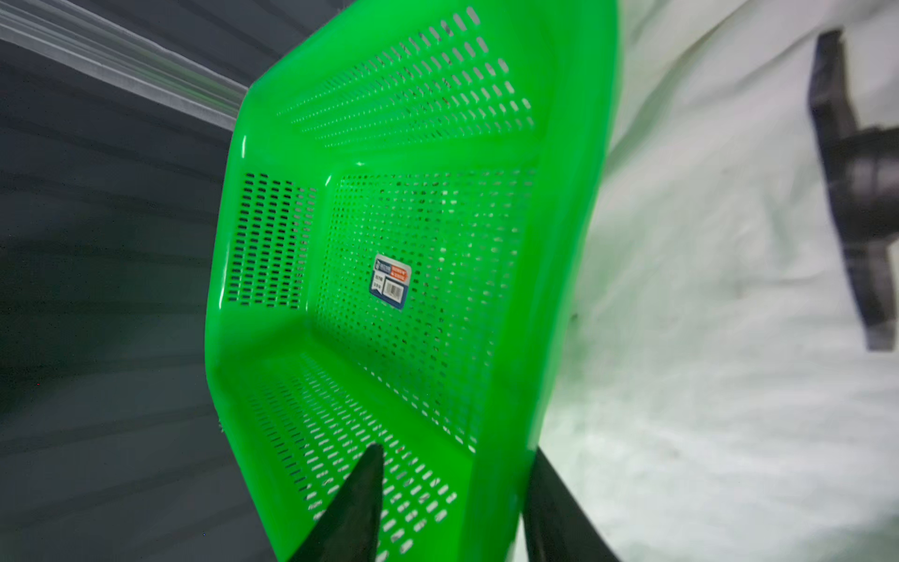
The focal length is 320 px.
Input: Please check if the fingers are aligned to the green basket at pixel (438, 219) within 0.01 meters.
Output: No
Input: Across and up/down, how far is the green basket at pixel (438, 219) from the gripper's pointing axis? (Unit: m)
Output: Left: 0.005 meters, up: 0.027 meters
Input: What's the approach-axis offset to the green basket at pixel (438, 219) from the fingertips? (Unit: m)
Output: 0.146 meters
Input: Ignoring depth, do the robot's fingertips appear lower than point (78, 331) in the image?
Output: Yes
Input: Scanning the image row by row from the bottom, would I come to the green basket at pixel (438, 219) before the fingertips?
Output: No
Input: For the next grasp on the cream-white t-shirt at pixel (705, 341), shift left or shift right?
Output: Right
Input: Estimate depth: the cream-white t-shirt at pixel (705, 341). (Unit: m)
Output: 0.147 meters
